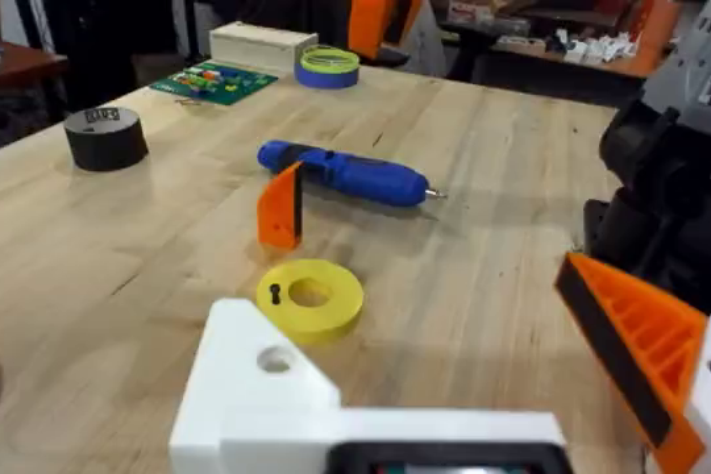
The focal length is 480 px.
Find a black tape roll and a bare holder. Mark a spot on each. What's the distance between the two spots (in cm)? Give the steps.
Black tape roll: at (104, 137), depth ≈ 55.7 cm
Bare holder: at (256, 382), depth ≈ 12.3 cm
Gap in the image plane ≈ 29.5 cm
Depth gap = 55.7 − 12.3 = 43.4 cm
Straight-line distance = √(gap in the image plane² + depth gap²) = √(29.5² + 43.4²) = 52.5 cm
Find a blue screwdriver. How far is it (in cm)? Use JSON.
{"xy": [348, 171], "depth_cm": 53.5}
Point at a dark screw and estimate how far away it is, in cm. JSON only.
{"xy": [274, 292], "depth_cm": 38.3}
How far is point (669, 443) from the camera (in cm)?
13.8
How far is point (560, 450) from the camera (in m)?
0.109
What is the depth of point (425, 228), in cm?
51.4
